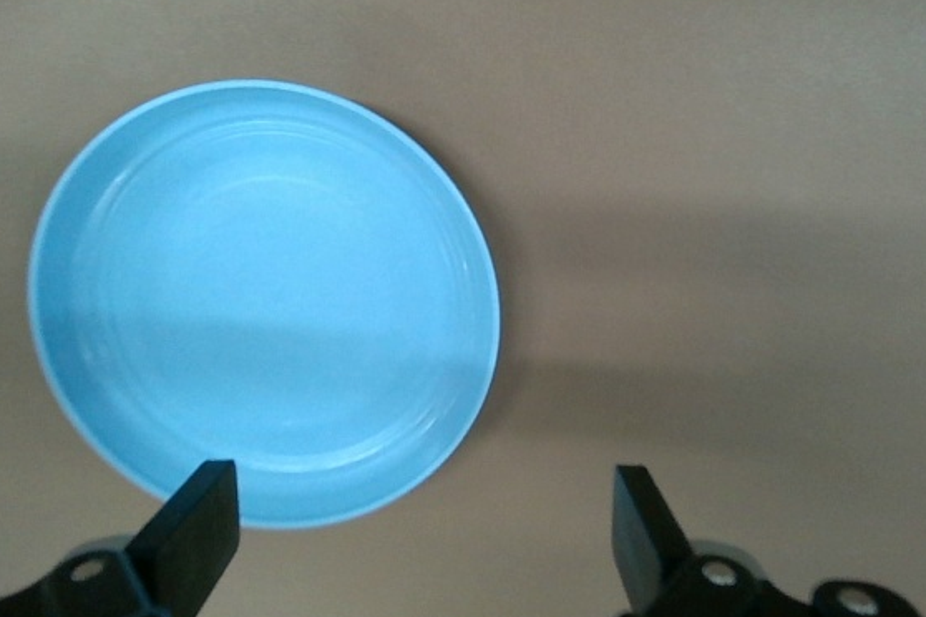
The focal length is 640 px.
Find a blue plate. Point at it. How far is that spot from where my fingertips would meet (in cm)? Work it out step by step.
Where the fingertips would meet: pixel (431, 480), depth ≈ 16.4 cm
Blue plate: pixel (261, 281), depth ≈ 28.6 cm
Forward = object depth - fingertip depth = 28.6 - 16.4 = 12.2 cm
Right of the fingertips ≈ -8.4 cm
Down from the fingertips ≈ -4.4 cm
Total distance = √(forward² + right² + down²) = √(12.2² + (-8.4)² + (-4.4)²) = 15.5 cm
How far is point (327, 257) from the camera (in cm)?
28.4
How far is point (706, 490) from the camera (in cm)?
31.1
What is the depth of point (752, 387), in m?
0.30
